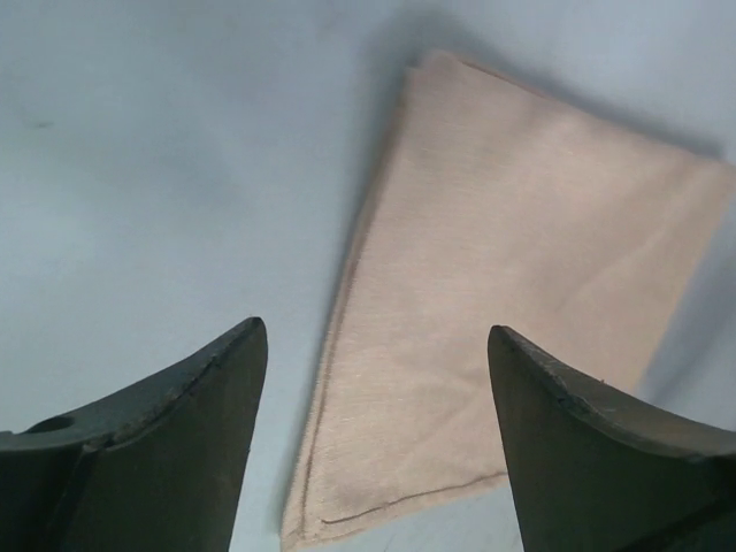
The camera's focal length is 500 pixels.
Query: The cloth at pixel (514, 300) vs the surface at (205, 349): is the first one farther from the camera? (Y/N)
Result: Y.
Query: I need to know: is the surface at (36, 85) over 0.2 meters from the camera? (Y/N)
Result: N.
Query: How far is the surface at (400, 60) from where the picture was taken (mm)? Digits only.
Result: 184
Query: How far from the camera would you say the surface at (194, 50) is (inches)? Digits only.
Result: 6
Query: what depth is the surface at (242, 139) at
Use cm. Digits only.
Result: 17
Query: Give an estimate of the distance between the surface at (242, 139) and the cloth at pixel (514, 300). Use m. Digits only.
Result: 0.17
